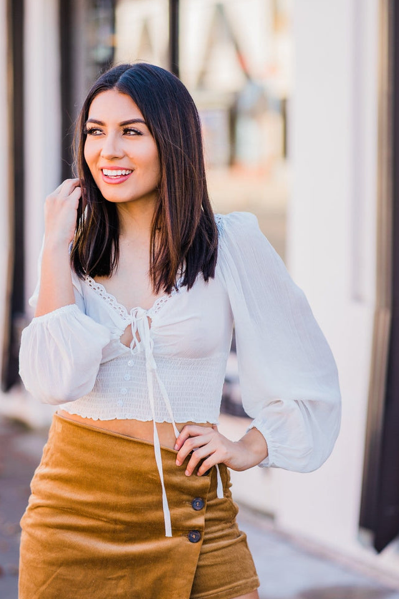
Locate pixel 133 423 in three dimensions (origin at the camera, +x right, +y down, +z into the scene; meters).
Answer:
(-0.15, 0.28, 2.23)

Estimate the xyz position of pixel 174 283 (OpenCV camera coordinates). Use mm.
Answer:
(-56, -36, 2258)

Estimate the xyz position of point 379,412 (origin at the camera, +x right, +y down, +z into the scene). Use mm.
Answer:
(830, 521, 4563)

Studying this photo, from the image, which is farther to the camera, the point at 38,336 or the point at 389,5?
the point at 389,5

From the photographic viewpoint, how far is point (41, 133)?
8.32 meters

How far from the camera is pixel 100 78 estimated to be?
90.5 inches

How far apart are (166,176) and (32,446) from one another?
19.0 feet

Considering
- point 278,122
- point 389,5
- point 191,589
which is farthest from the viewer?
point 278,122

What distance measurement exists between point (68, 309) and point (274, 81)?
515 centimetres

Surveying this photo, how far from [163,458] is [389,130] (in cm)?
274

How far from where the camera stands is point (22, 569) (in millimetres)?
2276

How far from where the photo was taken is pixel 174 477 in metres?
2.19

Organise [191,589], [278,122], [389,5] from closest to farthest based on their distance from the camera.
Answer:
1. [191,589]
2. [389,5]
3. [278,122]

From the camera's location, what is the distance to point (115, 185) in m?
2.25

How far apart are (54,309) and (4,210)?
696cm

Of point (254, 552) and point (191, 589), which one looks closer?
point (191, 589)

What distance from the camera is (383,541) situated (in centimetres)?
456

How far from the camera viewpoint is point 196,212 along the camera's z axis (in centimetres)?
230

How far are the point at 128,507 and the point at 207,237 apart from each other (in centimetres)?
64

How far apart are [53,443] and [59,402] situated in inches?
6.5

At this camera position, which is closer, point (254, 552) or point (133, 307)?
point (133, 307)

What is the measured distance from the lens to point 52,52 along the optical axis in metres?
8.28

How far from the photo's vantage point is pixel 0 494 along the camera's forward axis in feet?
20.9
